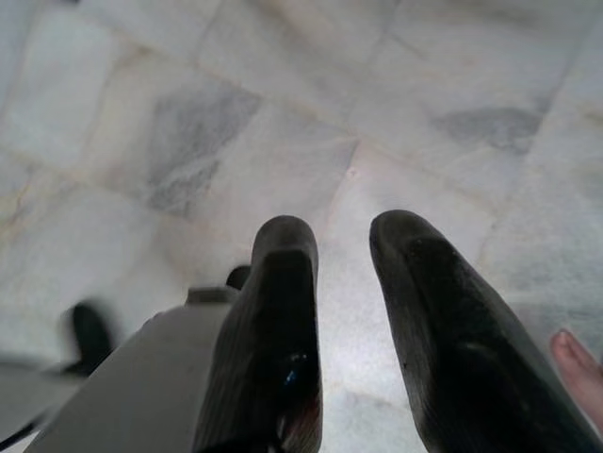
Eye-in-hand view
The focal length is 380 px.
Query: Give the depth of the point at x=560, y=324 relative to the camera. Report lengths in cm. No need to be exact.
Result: 66 cm
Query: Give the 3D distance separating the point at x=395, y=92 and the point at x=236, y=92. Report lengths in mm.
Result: 278 mm
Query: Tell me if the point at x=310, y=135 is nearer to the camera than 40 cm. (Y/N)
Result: N
